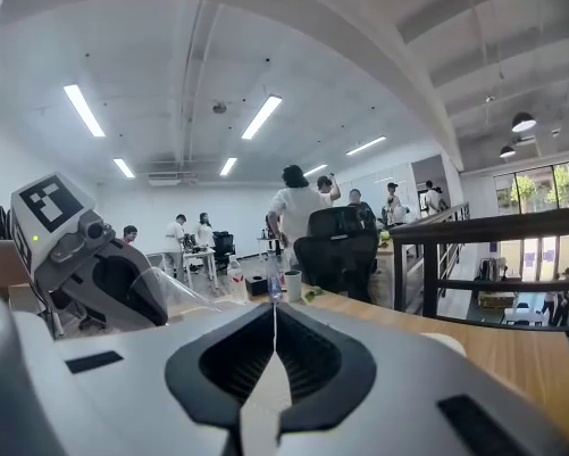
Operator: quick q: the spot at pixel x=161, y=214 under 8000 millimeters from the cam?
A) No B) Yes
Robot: B) Yes
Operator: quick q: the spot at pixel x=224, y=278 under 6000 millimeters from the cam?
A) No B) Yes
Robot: B) Yes
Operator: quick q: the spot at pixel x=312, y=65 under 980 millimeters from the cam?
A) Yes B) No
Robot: B) No
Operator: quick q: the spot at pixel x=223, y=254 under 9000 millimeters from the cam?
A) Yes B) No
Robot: A) Yes
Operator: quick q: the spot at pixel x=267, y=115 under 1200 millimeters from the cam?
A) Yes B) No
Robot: B) No
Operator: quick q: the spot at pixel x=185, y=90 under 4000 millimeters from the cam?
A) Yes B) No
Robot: A) Yes
